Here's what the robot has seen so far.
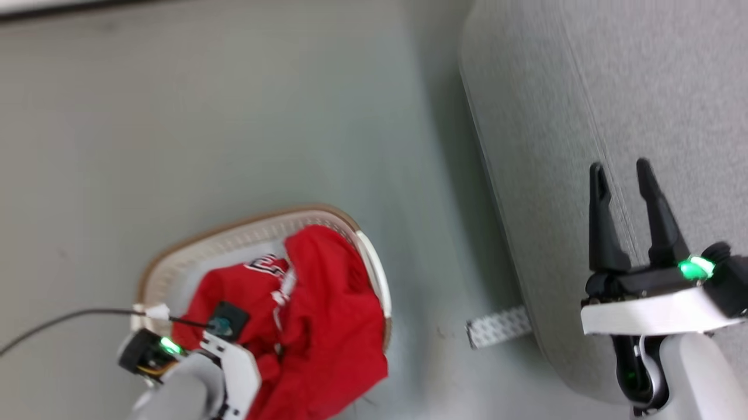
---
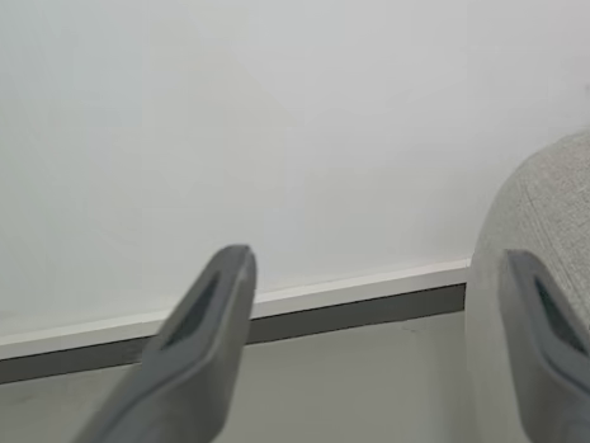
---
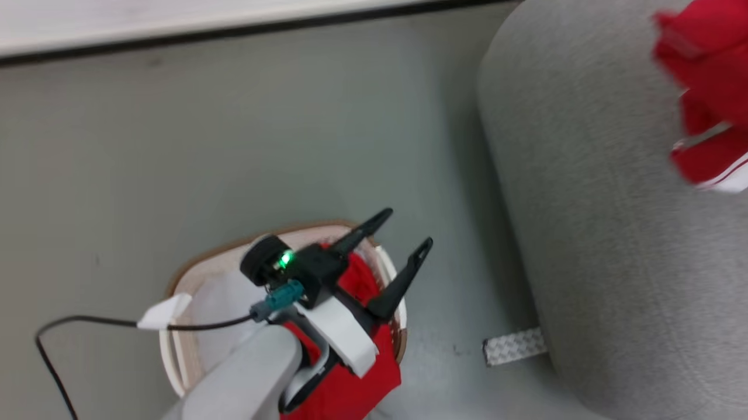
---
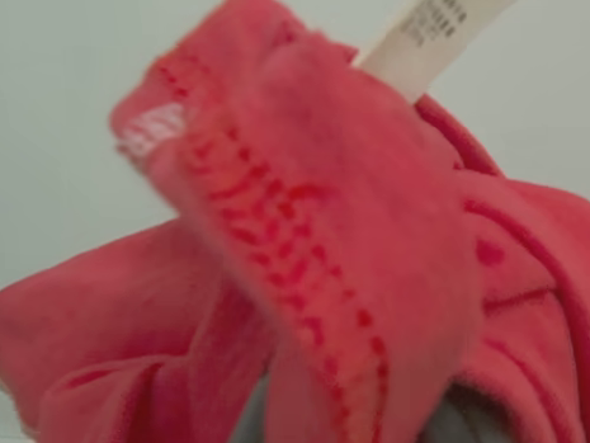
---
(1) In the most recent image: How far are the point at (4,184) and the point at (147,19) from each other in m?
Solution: 0.187 m
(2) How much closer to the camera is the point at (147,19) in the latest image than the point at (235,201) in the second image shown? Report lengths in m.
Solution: 0.171 m
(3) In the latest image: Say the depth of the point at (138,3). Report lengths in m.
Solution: 0.487 m
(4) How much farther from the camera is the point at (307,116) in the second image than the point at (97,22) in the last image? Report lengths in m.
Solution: 0.113 m
